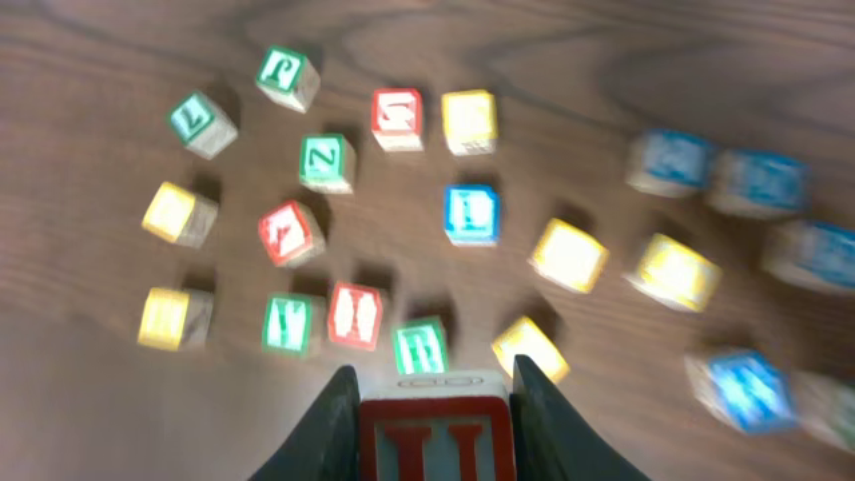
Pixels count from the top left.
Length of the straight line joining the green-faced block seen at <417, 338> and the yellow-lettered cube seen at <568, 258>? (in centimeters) around 10.4 centimeters
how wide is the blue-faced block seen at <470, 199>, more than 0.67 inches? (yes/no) yes
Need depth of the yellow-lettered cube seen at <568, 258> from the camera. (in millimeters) around 261 millimeters
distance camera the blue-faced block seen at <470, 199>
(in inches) around 10.7 inches
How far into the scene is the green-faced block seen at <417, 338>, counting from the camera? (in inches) around 10.4 inches
